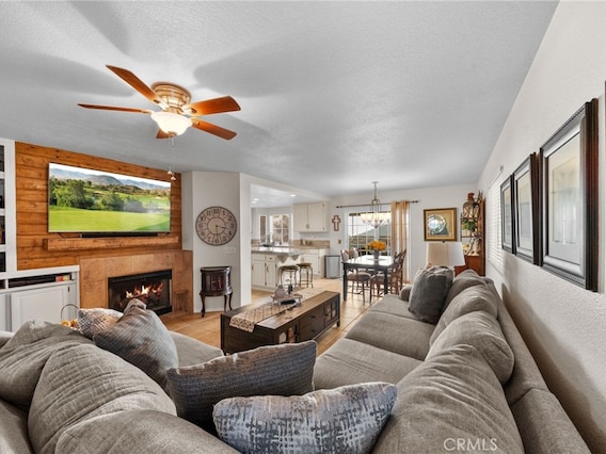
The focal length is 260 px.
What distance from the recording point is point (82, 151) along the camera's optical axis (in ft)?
10.8

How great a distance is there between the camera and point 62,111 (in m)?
2.11

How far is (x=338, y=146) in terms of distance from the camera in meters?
3.00

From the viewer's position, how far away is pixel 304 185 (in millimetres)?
5532

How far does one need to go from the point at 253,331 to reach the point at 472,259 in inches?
126

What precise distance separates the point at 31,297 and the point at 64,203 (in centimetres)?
114

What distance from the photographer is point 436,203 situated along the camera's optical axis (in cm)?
595

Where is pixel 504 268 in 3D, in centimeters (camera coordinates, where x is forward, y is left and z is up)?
(241, -184, -37)

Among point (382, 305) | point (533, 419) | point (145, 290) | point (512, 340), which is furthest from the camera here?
point (145, 290)

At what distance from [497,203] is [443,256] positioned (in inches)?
33.3

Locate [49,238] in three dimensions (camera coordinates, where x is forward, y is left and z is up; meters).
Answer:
(3.10, 3.05, -0.13)

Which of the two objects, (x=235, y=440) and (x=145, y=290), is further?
(x=145, y=290)

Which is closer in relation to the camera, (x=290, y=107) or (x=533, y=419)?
(x=533, y=419)

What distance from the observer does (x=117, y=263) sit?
3.67m

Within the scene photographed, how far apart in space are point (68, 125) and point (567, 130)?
352 cm

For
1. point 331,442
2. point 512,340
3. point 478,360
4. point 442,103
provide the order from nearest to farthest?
point 331,442
point 478,360
point 512,340
point 442,103

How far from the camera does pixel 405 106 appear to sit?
80.6 inches

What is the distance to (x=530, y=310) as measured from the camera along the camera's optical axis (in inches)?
61.1

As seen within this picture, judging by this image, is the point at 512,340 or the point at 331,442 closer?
the point at 331,442

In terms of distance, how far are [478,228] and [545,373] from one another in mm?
3199

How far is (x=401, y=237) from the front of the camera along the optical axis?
248 inches

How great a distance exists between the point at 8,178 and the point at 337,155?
3.69m

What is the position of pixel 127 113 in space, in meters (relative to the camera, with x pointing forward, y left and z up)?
(2.16, 1.47, 0.95)
